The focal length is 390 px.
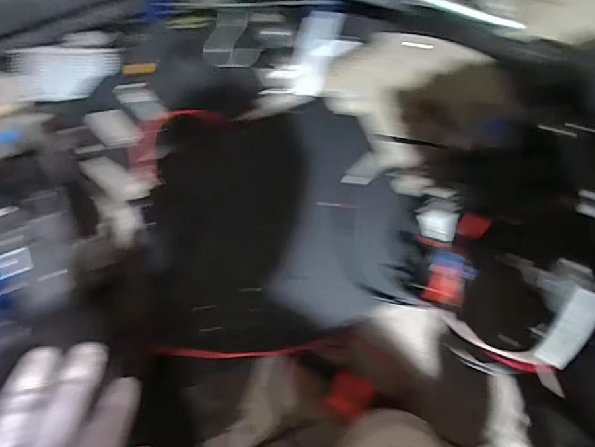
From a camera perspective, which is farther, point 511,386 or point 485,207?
point 511,386

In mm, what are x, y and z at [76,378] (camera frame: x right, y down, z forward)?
(-134, 94, 238)

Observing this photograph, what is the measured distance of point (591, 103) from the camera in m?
0.325

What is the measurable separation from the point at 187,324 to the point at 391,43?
1.713 ft

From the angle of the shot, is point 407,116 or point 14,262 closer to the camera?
point 14,262

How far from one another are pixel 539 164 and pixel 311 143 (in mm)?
273

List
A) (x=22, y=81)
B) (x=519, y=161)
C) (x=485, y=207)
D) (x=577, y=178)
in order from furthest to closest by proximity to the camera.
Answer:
(x=22, y=81), (x=485, y=207), (x=519, y=161), (x=577, y=178)

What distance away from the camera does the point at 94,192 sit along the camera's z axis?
578 millimetres

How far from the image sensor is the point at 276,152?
553mm

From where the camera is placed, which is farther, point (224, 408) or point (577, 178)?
point (224, 408)

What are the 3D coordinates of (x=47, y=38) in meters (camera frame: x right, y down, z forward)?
(-0.394, -0.290, 0.619)

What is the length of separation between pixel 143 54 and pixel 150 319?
431 mm

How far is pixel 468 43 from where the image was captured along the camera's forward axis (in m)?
0.592

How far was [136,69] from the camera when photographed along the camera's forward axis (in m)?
0.572

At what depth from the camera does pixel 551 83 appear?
366 millimetres

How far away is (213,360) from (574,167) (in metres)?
0.456

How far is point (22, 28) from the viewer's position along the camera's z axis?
23.48 inches

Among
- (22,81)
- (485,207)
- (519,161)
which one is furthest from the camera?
(22,81)

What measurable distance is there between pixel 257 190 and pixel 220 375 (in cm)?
25.6

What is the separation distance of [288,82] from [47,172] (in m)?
0.348

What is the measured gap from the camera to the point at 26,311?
1.319 ft

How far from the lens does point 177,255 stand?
20.44 inches

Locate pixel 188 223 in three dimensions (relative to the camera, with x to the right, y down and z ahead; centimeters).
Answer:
(-14.7, 0.0, 53.0)
